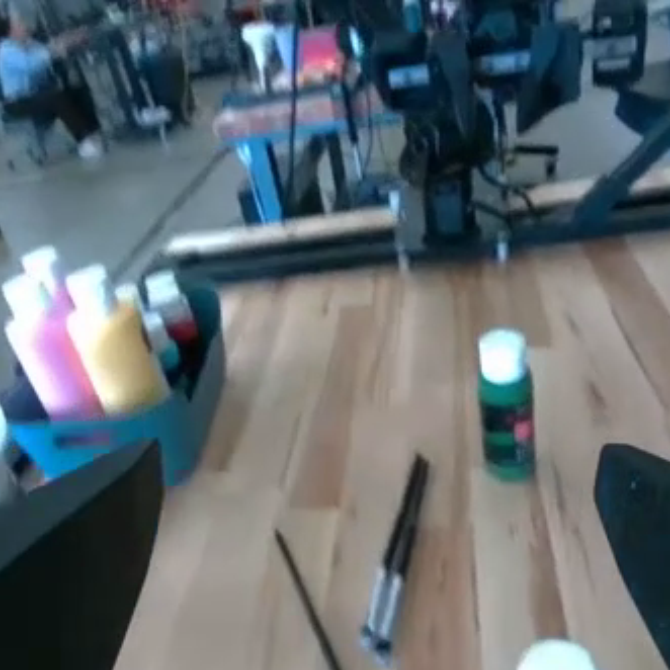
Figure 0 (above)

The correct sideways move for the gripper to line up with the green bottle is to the right.
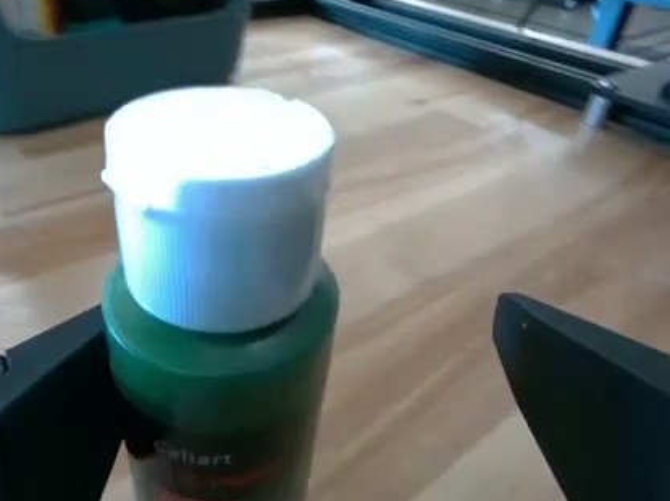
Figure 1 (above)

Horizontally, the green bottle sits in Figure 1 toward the left.
